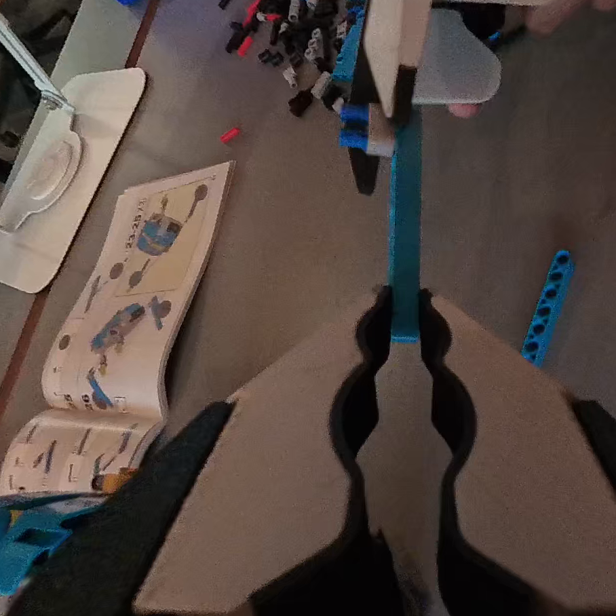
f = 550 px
Please report how much more distance separates the camera from the white stand at (53, 161) than from the open booklet at (138, 295). I need it in inches. Number only.
6.5

What's the depth to the long blue beam at (406, 218) (inches)? Number only.
6.1

Which is the more distant of the spot at (540, 279) and the spot at (245, 254)?
spot at (245, 254)

From where the camera sits, does the spot at (93, 325) lie nearer than the spot at (581, 248)? Write 1 for yes and 0 for no.
0

